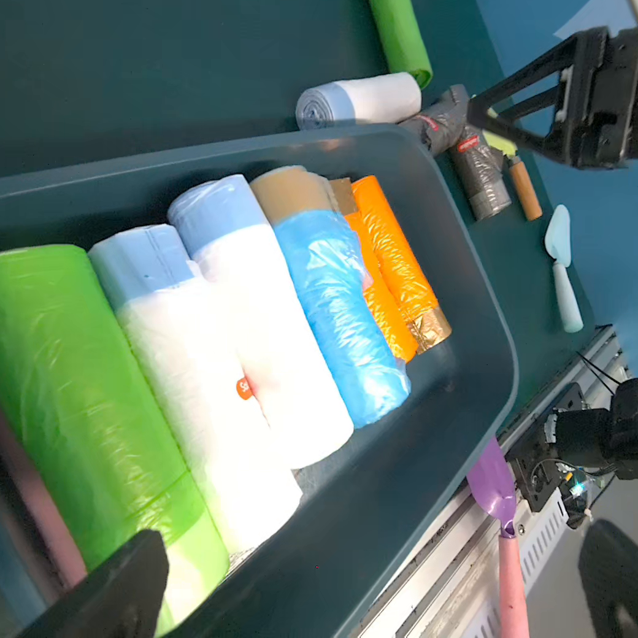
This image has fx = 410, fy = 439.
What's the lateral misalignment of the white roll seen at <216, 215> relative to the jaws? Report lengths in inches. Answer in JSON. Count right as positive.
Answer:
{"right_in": -3.0}
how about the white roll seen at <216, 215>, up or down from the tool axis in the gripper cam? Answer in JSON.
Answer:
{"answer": "up"}
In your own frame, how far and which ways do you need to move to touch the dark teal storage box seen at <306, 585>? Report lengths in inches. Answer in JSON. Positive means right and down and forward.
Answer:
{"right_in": -1.5, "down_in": 6.3, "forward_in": 3.2}
